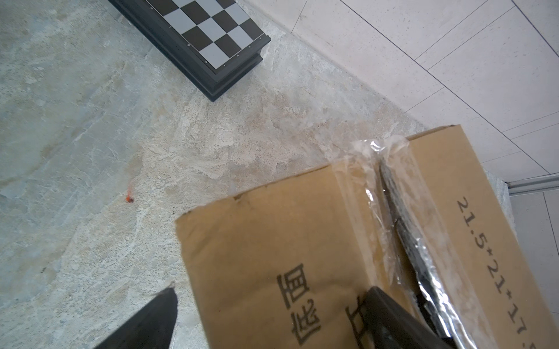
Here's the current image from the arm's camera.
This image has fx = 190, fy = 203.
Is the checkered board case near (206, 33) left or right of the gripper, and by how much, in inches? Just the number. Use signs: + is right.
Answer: -3.2
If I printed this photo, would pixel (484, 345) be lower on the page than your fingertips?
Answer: yes
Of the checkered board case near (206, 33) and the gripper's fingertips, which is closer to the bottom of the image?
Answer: the gripper's fingertips
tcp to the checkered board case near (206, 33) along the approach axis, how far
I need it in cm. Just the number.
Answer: 25.0
